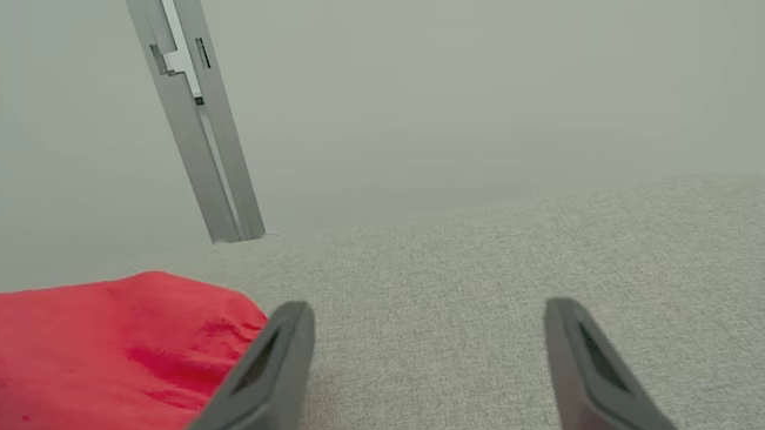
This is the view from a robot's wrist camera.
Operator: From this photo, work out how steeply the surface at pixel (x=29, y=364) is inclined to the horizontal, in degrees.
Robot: 15
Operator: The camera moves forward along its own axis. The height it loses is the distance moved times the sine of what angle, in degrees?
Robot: 25
